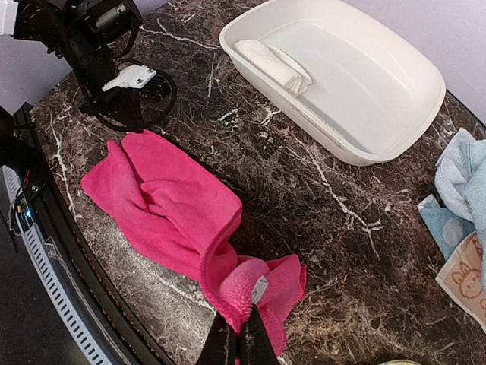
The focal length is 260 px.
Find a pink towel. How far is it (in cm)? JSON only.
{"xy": [178, 216], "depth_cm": 34.0}
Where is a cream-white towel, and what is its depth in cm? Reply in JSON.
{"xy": [274, 62], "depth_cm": 37.8}
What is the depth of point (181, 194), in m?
0.361
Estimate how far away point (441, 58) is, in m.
0.389
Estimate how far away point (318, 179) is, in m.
0.370
